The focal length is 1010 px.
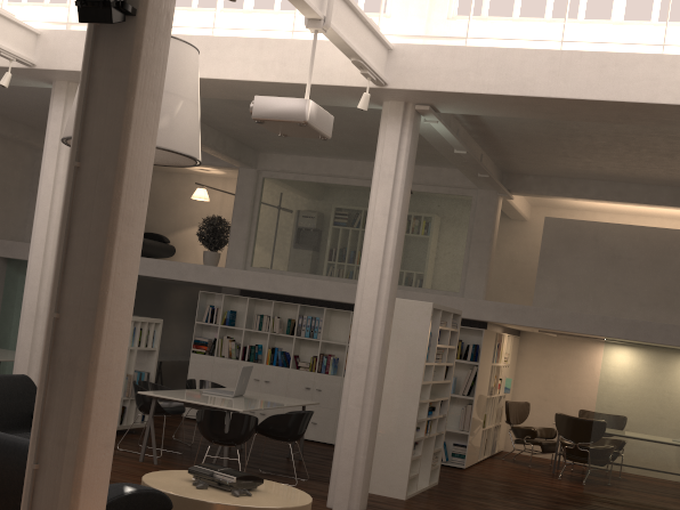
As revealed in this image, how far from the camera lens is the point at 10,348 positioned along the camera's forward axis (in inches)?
814

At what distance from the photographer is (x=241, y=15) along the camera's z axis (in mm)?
13600

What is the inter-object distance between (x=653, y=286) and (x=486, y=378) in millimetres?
3326

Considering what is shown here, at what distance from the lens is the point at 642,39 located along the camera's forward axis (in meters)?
12.0

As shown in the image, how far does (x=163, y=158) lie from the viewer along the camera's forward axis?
399 inches

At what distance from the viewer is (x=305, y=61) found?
39.6ft

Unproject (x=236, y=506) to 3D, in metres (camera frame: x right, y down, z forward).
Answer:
(-0.90, 2.18, 8.64)

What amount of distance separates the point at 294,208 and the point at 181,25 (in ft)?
21.0

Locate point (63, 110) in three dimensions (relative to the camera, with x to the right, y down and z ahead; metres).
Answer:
(-3.77, -1.96, 13.84)

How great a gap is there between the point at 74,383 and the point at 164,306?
61.1 feet

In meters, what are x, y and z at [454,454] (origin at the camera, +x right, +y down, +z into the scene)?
(2.05, 3.57, 17.94)

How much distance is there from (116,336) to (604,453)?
12.3 metres

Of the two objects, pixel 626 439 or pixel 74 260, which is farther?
pixel 626 439

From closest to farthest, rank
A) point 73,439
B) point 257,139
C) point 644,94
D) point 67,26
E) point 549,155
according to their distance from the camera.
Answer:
point 73,439
point 644,94
point 67,26
point 549,155
point 257,139

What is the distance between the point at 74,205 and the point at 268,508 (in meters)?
3.67

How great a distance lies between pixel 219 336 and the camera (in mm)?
19300

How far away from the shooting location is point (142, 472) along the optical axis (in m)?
12.8

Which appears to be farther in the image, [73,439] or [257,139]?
[257,139]

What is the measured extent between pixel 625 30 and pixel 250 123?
272 inches

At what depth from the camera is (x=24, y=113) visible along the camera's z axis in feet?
62.6

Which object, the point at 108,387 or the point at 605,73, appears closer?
the point at 108,387

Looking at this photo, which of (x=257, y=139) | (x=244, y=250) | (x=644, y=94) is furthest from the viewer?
(x=244, y=250)

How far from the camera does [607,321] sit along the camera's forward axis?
16.7 m
